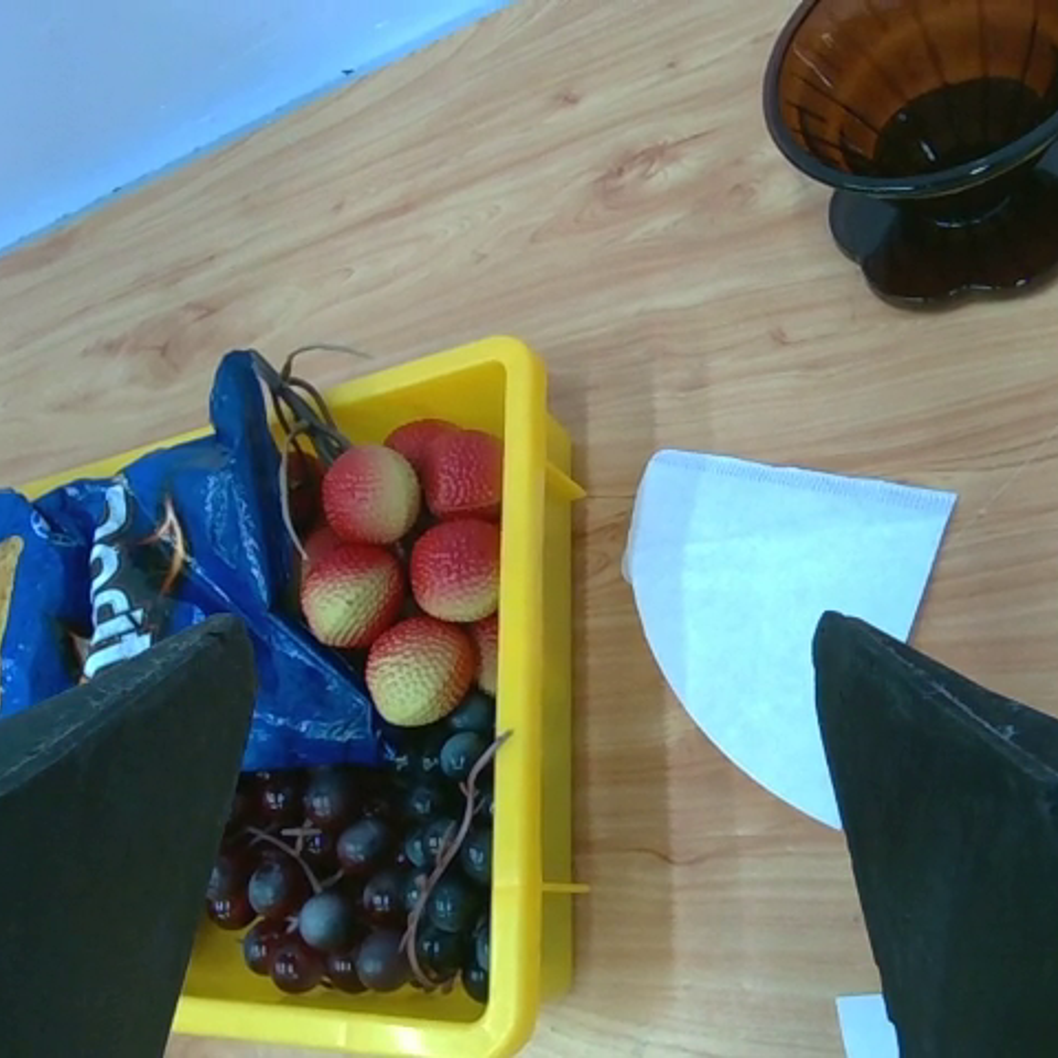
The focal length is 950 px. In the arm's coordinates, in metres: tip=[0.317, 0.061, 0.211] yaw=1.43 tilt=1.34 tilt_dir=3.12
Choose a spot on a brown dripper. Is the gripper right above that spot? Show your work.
Brown dripper: at (959, 122)
Going straight down, the gripper lands at: (818, 801)
Gap right in the picture ≈ 0.089 m
Gap up in the picture ≈ 0.222 m
Picture right, in the arm's axes = (cos(yaw), sin(yaw)) = (cos(1.43), sin(1.43)) = (0.140, 0.990)
Picture up, in the arm's axes = (-sin(yaw), cos(yaw)) = (-0.990, 0.140)
Move = gap right · picture right + gap up · picture up = 0.089 · (0.140, 0.990) + 0.222 · (-0.990, 0.140) = (-0.207, 0.119) m
Goal = tip + move = (0.317, 0.061) + (-0.207, 0.119) = (0.110, 0.180) m
Length of the move = √((-0.207)² + 0.119²) = 0.239 m
Lined up (within 0.02 m)? 0.239 ≥ 0.02, so no
